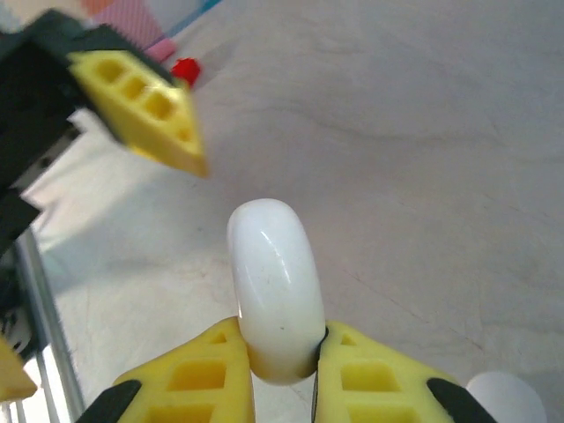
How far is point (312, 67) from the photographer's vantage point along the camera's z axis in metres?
0.443

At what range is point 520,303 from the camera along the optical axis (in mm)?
244

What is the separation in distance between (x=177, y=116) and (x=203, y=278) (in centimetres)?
22.4

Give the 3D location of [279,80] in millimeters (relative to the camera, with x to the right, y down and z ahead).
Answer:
(3, -172, 449)

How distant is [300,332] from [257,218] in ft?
0.090

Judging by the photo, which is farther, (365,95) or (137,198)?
(137,198)

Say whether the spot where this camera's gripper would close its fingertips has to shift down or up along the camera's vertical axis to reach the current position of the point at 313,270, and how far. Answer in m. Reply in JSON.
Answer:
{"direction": "up", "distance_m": 0.022}

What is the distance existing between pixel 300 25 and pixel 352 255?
14.38 inches

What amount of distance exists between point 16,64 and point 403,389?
0.582 ft

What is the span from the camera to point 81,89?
143 mm

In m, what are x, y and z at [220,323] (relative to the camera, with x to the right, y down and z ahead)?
(-0.014, 0.028, 0.088)

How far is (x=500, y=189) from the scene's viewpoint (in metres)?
0.289

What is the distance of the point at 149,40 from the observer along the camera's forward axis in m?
0.633

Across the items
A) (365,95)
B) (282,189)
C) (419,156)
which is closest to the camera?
(419,156)

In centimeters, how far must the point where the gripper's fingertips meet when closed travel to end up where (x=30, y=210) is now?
14.5

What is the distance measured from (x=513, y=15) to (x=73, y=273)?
572mm

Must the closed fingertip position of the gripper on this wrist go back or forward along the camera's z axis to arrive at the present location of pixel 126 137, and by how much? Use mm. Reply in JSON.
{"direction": "forward", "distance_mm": 68}

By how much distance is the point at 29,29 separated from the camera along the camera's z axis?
0.448ft

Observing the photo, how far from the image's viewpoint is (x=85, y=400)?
1.016 ft

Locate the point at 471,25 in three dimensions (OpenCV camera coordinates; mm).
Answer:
(223, -215, 393)

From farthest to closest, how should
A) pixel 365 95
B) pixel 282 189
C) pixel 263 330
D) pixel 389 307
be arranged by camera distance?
pixel 365 95 > pixel 282 189 > pixel 389 307 > pixel 263 330

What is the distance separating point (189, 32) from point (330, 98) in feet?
1.081

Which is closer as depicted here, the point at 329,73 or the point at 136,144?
the point at 136,144

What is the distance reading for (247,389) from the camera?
0.212 feet

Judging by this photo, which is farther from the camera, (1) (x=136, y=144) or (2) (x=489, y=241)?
(2) (x=489, y=241)

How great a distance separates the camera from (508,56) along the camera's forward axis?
35.5 cm

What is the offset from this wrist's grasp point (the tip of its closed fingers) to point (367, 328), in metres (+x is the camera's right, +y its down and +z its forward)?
(0.068, 0.054, 0.174)
